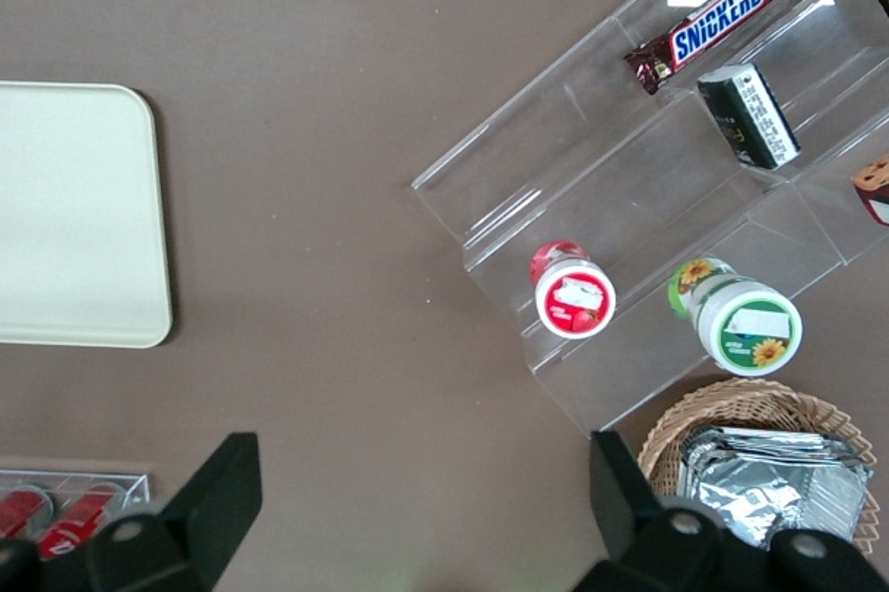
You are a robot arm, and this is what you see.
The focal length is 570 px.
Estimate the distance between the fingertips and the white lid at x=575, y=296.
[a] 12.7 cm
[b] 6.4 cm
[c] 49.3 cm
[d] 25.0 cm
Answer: d
